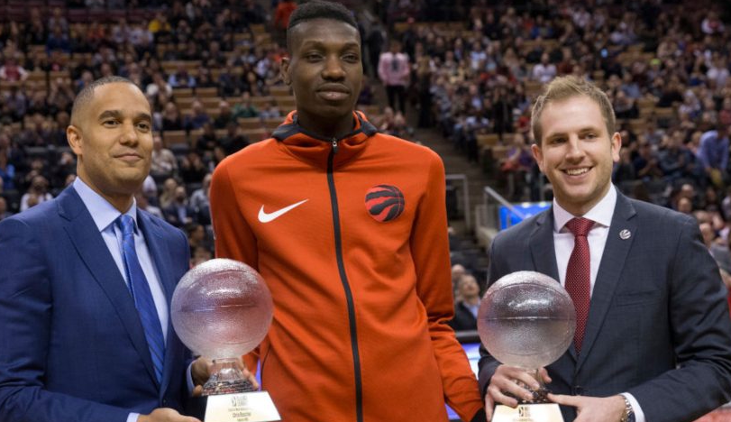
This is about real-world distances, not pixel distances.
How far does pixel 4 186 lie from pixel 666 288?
1077cm

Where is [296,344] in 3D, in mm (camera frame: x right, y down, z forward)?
(-181, 349, 2741)

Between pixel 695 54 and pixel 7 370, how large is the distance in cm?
1895

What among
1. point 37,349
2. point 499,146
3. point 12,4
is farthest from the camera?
point 12,4

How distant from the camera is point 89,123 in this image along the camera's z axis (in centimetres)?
271

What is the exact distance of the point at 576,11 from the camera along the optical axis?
21742 mm

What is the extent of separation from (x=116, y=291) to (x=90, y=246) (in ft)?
0.45

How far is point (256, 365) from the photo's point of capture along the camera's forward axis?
286 cm

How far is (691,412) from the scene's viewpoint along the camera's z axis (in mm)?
2598

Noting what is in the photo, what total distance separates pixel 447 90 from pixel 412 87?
2.46 ft

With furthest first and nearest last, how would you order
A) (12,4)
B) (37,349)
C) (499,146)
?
1. (12,4)
2. (499,146)
3. (37,349)

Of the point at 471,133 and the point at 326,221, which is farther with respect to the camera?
the point at 471,133

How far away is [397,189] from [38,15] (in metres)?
15.9

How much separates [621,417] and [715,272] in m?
0.48

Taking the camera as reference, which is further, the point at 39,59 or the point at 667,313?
the point at 39,59

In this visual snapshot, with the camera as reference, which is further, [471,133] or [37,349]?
[471,133]

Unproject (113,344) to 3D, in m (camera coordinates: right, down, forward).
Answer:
(-0.62, 0.33, 2.59)

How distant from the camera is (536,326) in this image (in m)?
2.55

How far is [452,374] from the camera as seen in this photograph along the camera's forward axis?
9.42 feet

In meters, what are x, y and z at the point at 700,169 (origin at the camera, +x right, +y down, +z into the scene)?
(4.42, -0.54, 13.94)

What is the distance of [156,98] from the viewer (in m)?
15.0

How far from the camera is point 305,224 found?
279 cm

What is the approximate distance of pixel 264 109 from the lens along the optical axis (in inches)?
615
